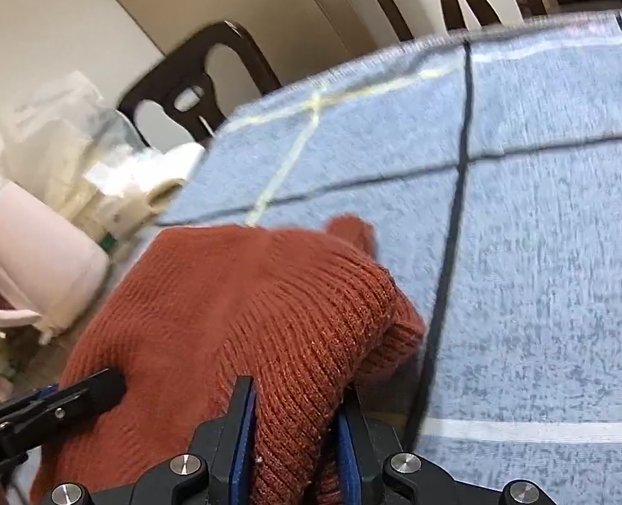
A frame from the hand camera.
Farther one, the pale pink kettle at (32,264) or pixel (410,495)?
pale pink kettle at (32,264)

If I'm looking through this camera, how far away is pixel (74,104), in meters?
0.721

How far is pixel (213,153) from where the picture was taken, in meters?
0.469

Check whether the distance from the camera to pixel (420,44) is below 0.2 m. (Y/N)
N

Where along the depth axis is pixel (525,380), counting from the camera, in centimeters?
11.9

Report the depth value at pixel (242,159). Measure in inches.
16.6

